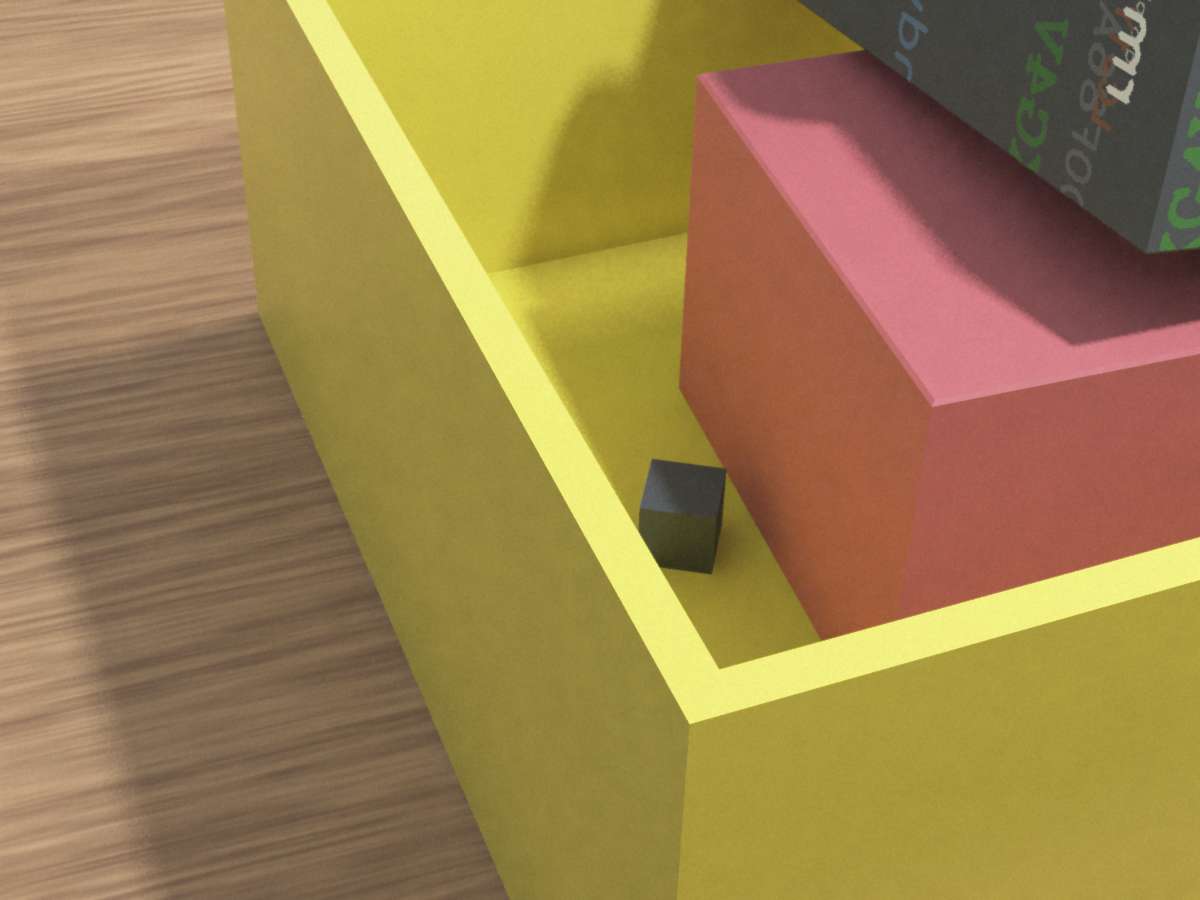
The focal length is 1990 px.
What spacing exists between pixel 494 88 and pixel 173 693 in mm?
166

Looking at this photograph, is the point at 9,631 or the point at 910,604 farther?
the point at 9,631

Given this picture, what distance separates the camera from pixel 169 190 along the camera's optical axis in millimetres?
542

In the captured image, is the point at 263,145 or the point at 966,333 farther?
the point at 263,145

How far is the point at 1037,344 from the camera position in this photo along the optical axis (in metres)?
0.349

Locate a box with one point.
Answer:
(924, 349)

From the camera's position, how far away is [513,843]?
350mm

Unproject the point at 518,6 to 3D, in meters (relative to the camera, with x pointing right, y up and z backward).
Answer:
(-0.019, 0.103, -0.464)

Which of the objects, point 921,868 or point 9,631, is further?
point 9,631

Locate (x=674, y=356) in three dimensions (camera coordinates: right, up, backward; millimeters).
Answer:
(18, 23, -484)

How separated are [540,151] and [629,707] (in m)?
0.255

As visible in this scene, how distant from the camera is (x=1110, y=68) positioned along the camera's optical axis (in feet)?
1.094

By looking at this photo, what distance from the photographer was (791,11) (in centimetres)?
49.3

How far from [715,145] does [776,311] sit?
41 mm

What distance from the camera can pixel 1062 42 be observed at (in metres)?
0.345

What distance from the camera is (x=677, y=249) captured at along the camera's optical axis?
0.519 metres

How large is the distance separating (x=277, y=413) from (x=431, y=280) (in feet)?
0.543

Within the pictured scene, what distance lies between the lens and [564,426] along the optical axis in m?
0.280
